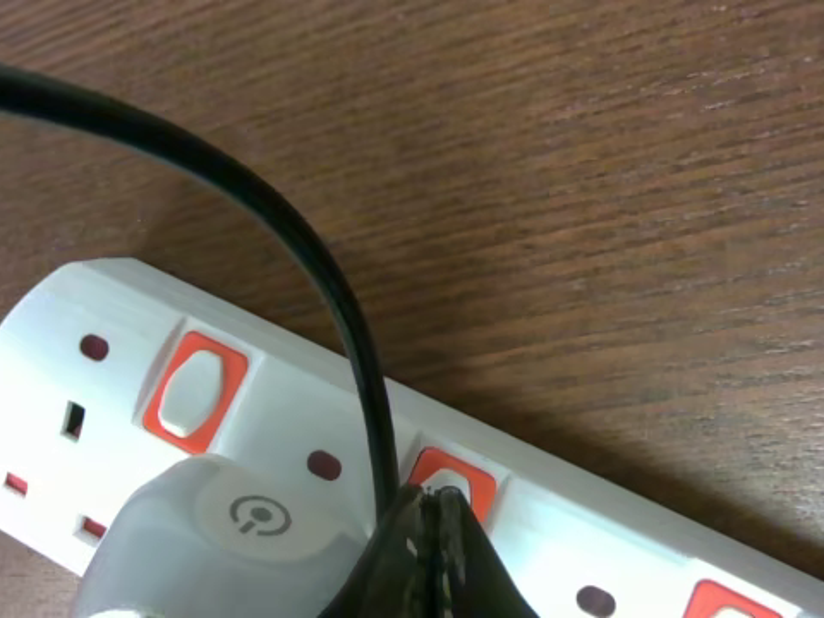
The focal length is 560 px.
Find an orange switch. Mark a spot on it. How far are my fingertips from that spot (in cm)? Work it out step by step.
Where the fingertips would meet: pixel (433, 512), depth: about 9.5 cm
Orange switch: pixel (436, 464), depth: about 10.4 cm
Ahead = object depth - fingertip depth = 10.4 - 9.5 = 0.9 cm
Right of the fingertips: about 0.1 cm
Down from the fingertips: about -0.6 cm
Total distance = sqrt(ahead^2 + right^2 + down^2) = sqrt(0.9^2 + 0.1^2 + (-0.6)^2) = 1.1 cm
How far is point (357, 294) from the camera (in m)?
0.126
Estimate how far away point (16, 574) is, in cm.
16.2
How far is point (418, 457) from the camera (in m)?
0.105
